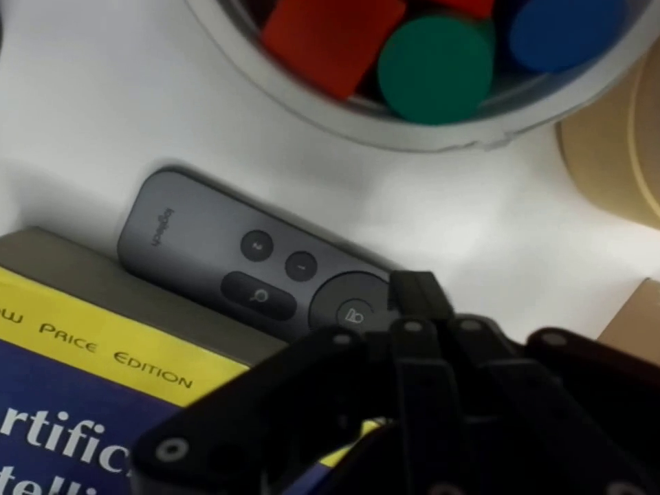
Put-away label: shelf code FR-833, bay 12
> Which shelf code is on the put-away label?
FR-833
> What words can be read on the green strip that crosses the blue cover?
The strip is yellow, not green, and the words "Price Edition" can be read on it.
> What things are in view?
There is a remote, a book, a bowl of coloured blocks, a round tan object, part of a brown object at the right edge, and a black gripper.
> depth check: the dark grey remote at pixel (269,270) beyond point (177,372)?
Yes.
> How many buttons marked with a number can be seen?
Two buttons
